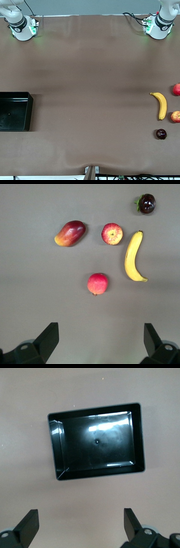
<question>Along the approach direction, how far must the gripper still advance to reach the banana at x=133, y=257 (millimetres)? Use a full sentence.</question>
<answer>Depth-wise, along the approach, the banana at x=133, y=257 lies in front of the fingers by 372 mm.</answer>
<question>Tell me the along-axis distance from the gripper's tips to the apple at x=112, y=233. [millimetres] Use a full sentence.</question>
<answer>For the fingertips to be even with the apple at x=112, y=233, the arm must advance 336 mm.</answer>
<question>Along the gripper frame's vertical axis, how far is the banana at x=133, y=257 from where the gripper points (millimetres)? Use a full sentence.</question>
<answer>In the end effector frame, the vertical misalignment between the approach axis and the banana at x=133, y=257 is 96 mm up.</answer>
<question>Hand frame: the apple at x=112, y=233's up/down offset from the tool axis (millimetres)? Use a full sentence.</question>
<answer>In the gripper's frame, the apple at x=112, y=233 sits relative to its pointing line, up or down, at 172 mm up.</answer>
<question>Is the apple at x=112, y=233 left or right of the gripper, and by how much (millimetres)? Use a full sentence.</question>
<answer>Centering the tool tip on the apple at x=112, y=233 calls for a sideways translation of 17 mm right.</answer>
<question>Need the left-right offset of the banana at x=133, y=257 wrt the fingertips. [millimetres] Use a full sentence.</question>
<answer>The lateral move that lines the hand up with the banana at x=133, y=257 is 94 mm right.</answer>
